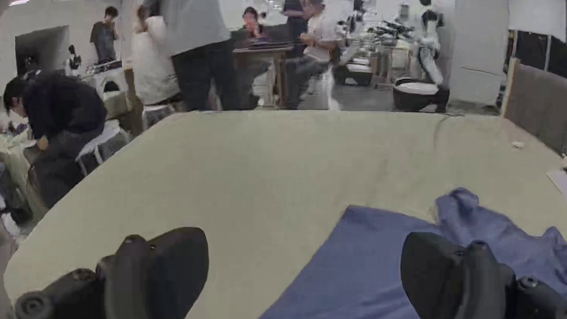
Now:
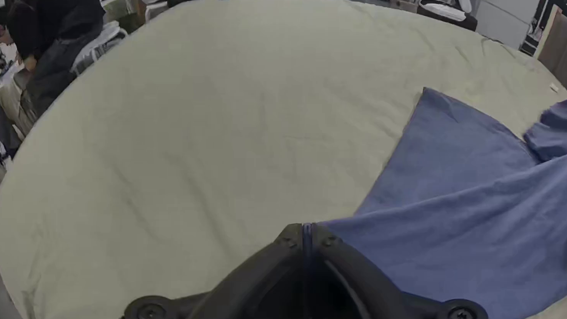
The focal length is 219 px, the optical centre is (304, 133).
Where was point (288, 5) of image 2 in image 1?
[258, 121]
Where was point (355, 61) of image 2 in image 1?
[297, 185]
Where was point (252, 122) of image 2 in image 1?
[212, 242]
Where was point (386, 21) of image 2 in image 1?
[339, 131]
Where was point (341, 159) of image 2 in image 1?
[266, 270]
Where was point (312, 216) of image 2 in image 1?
[241, 306]
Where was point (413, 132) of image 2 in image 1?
[327, 247]
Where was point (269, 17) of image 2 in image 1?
[240, 138]
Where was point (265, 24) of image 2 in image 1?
[235, 147]
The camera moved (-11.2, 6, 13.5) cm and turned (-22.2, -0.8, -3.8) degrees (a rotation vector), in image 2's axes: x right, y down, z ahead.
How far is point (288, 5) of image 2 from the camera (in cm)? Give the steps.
In image 1: (258, 121)
Lens distortion: too large to triangulate
Estimated depth ≈ 70.8 cm
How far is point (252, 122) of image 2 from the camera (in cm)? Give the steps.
In image 1: (212, 242)
Lens distortion: too large to triangulate
Estimated depth ≈ 28.7 cm
